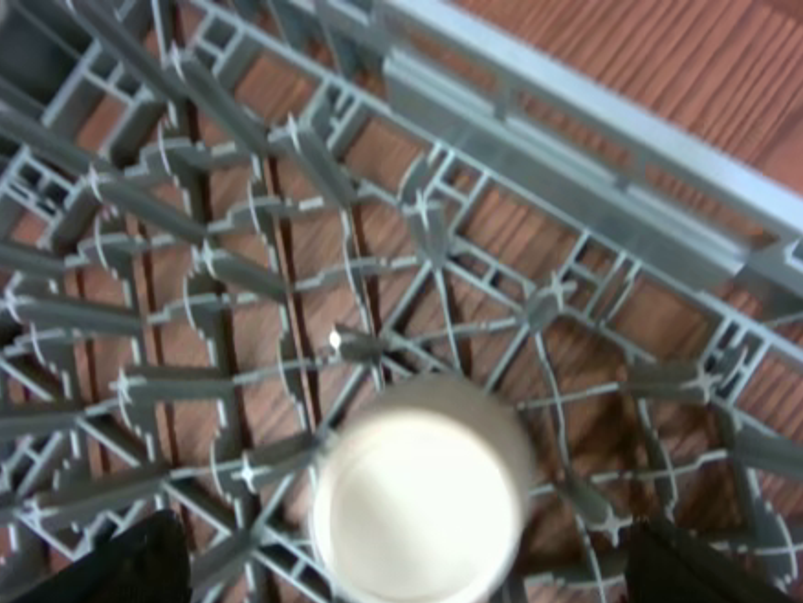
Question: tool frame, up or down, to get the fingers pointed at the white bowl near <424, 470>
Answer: Move the gripper down.

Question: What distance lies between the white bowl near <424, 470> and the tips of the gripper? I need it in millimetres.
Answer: The gap is 63 millimetres.

